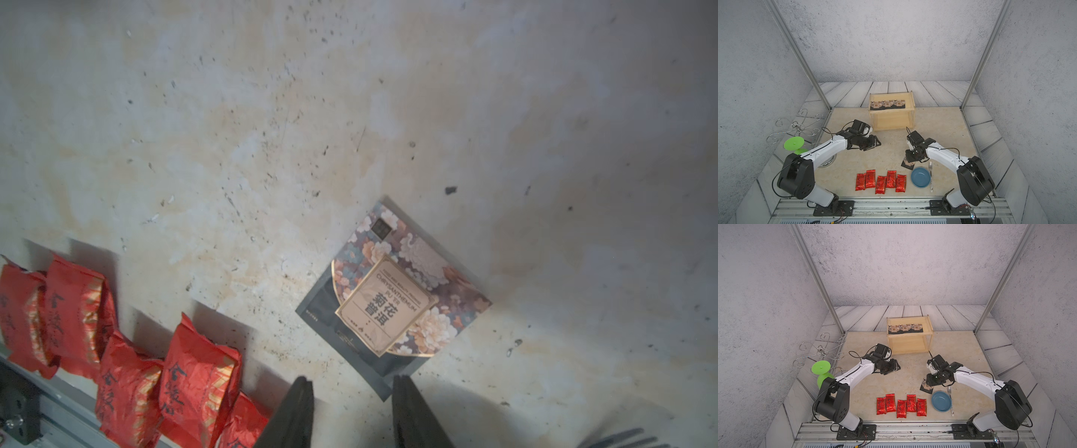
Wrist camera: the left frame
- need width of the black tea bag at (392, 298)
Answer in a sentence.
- Width-wise, the black tea bag at (392, 298) comes in at 9 cm.
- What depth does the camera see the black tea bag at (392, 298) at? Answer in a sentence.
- In camera coordinates, the black tea bag at (392, 298) has a depth of 15 cm.
